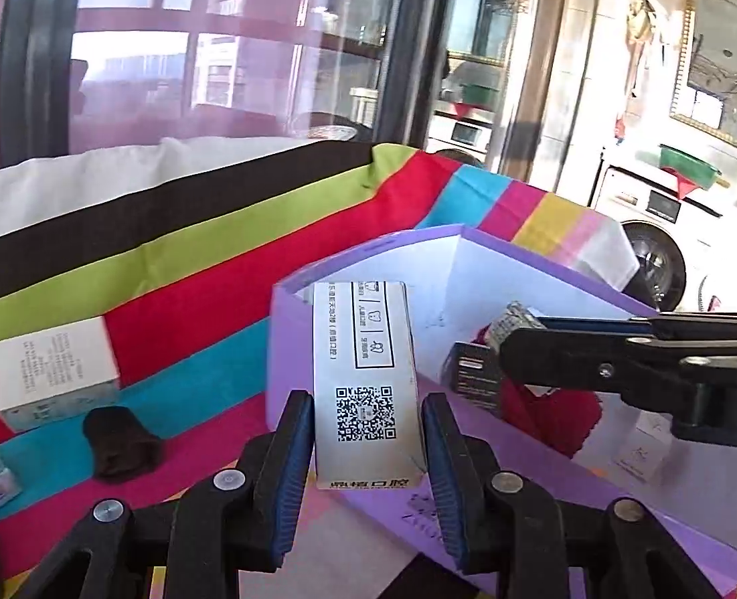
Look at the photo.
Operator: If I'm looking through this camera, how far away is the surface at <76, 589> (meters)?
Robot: Somewhere near 0.046 m.
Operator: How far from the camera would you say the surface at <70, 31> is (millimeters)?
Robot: Its depth is about 220 mm.
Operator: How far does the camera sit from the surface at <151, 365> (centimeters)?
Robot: About 29.9 cm.
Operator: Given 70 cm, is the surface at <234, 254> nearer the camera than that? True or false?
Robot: True
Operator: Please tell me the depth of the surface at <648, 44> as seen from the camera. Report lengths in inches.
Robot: Around 47.6 in.
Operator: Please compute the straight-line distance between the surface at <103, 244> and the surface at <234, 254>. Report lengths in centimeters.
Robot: Best guess: 12.8 cm.
